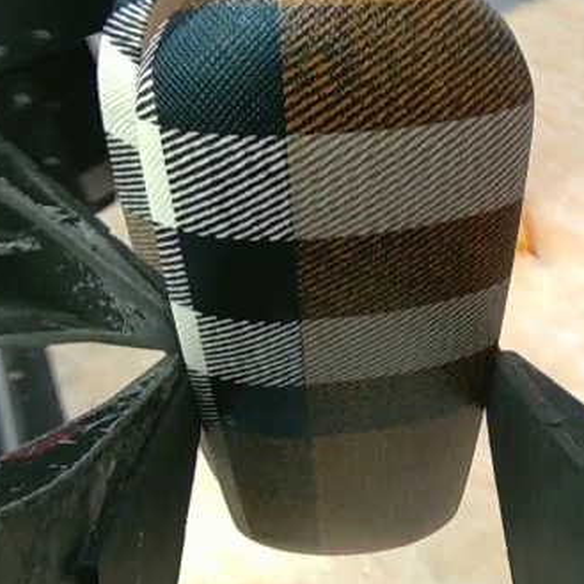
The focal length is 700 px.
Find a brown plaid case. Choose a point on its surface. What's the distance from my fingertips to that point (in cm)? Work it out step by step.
Where the fingertips would meet: at (355, 363), depth ≈ 14.9 cm
Brown plaid case: at (320, 125), depth ≈ 9.6 cm
Forward = object depth - fingertip depth = 9.6 - 14.9 = -5.3 cm
Right of the fingertips ≈ -0.3 cm
Down from the fingertips ≈ -4.0 cm
Distance = sqrt(forward^2 + right^2 + down^2) = sqrt((-5.3)^2 + (-0.3)^2 + (-4.0)^2) = 6.6 cm
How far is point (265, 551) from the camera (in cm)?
45.6
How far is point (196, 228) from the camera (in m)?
0.105
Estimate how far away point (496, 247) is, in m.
0.119
